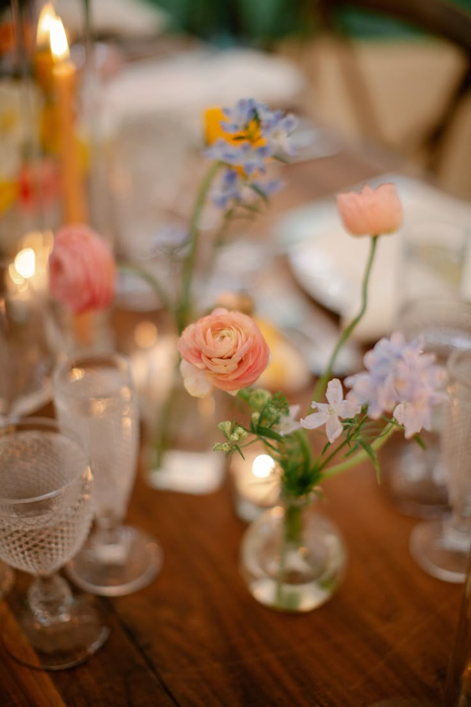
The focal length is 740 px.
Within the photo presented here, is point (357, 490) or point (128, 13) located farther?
point (128, 13)

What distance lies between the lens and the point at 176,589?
67 cm

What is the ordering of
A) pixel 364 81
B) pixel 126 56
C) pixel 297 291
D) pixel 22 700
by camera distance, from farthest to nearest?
1. pixel 364 81
2. pixel 126 56
3. pixel 297 291
4. pixel 22 700

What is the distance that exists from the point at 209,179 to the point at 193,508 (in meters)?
0.33

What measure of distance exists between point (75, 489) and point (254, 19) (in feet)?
9.62

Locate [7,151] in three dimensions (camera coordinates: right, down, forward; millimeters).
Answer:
(-289, -256, 943)

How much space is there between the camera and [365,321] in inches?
35.7

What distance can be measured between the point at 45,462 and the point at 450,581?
0.38 meters

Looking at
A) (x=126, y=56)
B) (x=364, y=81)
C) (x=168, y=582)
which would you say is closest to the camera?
(x=168, y=582)

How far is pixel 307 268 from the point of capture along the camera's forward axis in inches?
41.1

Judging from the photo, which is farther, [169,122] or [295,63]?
[295,63]

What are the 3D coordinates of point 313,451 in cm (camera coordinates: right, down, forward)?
(8, 9, 71)

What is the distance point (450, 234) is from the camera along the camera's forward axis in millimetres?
928

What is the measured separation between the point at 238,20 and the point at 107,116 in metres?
2.19

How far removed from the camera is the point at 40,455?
1.90 feet

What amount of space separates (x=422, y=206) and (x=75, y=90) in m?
0.56

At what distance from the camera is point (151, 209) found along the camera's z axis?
1126 mm

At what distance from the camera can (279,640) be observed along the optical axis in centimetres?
62

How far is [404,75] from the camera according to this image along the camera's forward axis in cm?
287

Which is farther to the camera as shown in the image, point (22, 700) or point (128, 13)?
point (128, 13)

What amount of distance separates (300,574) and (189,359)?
0.28 m

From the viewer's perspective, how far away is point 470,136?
2584mm

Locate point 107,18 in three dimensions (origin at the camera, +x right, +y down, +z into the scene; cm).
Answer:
(-36, -93, 207)
